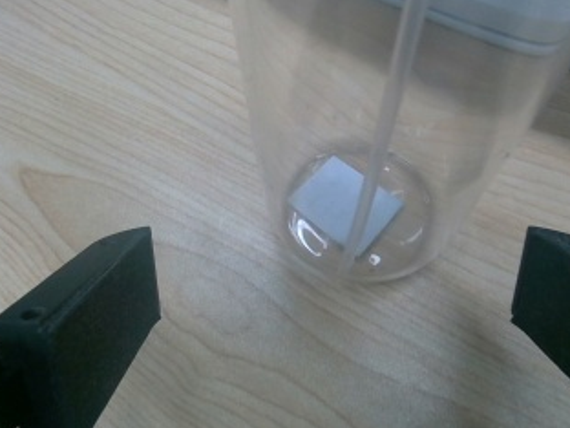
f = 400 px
depth to point (322, 117) = 15.2cm
point (505, 112) depth = 14.8cm
Euclidean distance point (152, 311) to point (167, 160) = 7.4cm
depth to point (497, 394) = 10.1cm
distance point (497, 394) to point (322, 117) = 10.6cm
depth order point (152, 311) vs point (167, 160) - farther = Point (167, 160)
